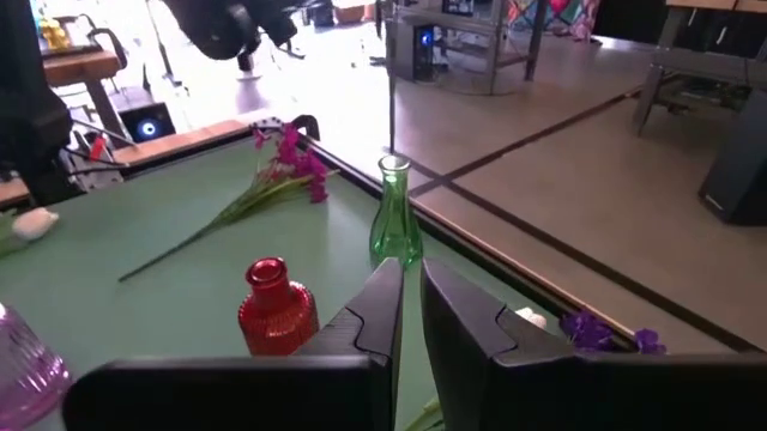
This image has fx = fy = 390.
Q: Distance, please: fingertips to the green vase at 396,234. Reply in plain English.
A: The straight-line distance between the gripper tips and the green vase at 396,234 is 0.34 m.
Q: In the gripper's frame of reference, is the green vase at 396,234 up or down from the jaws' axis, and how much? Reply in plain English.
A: For the arm to point straight at the green vase at 396,234, its up/down shift in the end effector's frame is 0.12 m down.
